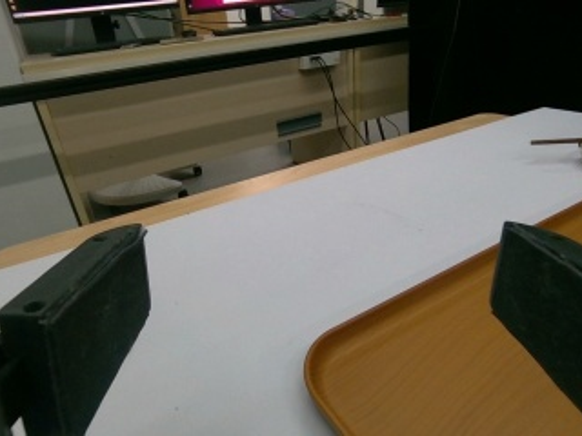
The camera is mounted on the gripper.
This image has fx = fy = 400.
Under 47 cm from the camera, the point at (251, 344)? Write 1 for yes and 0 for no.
1
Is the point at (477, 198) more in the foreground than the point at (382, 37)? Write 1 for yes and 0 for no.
1
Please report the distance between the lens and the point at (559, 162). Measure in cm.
About 45 cm.
